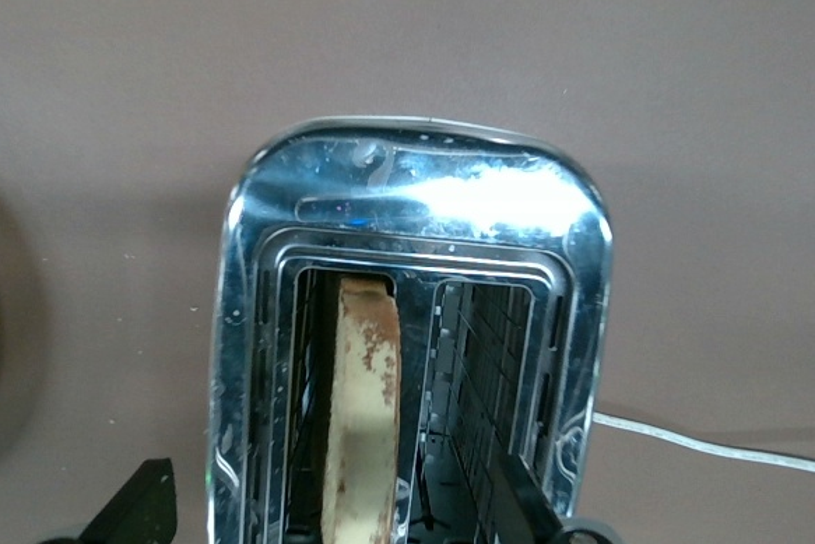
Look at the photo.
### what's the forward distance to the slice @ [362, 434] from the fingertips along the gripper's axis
5 mm

